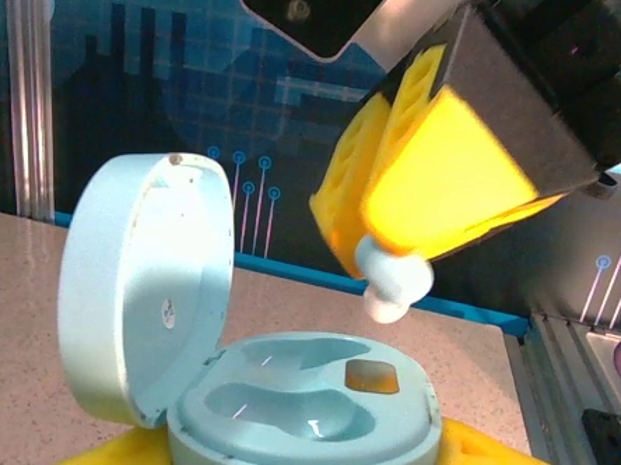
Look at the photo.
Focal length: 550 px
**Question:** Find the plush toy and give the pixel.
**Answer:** I can't see the plush toy here.

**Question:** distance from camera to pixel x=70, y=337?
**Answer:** It's roughly 62 mm from the lens.

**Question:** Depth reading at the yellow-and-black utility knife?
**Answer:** I don't see a yellow-and-black utility knife.

